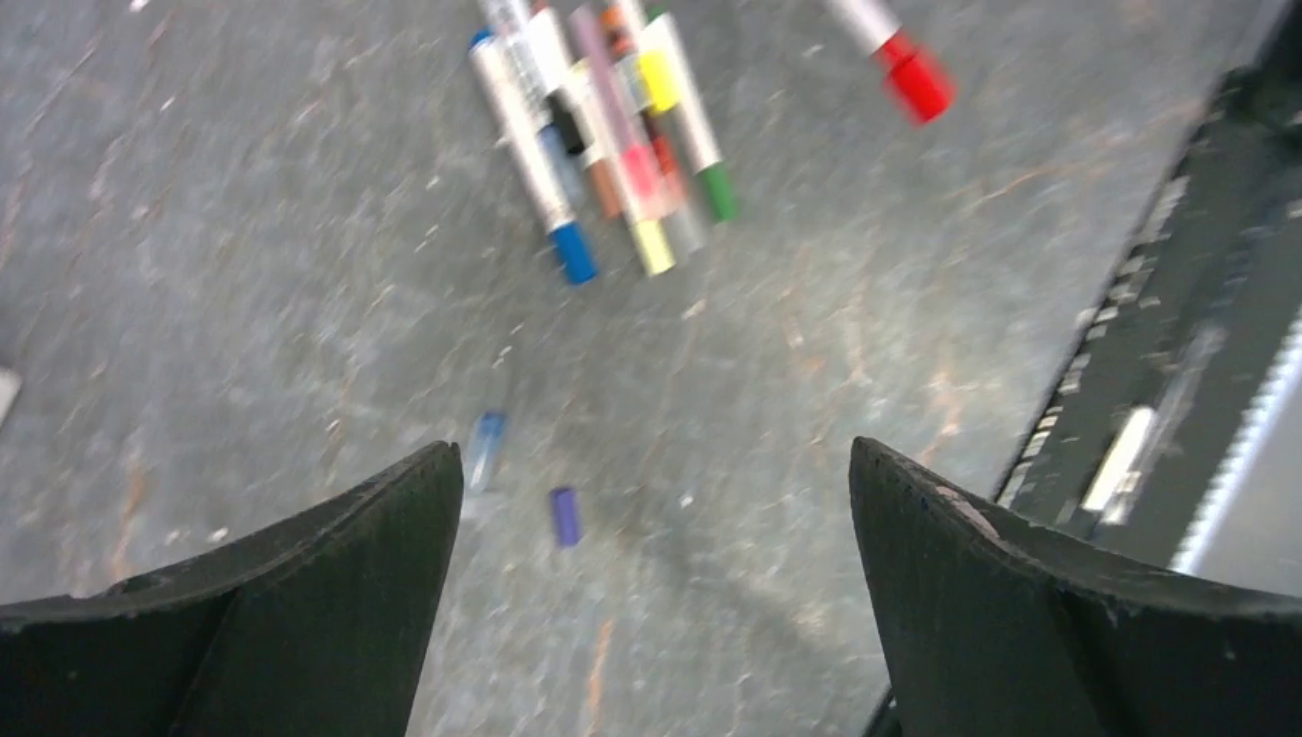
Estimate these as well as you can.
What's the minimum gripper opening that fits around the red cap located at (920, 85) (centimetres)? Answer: roughly 3.1 cm
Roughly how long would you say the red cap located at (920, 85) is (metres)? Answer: I make the red cap located at (920, 85) about 0.051 m.
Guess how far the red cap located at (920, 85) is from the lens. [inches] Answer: I'd say 14.9 in.
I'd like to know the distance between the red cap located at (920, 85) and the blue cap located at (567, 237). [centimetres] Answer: They're about 22.1 cm apart.
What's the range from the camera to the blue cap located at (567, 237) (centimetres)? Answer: 35.5 cm, roughly.
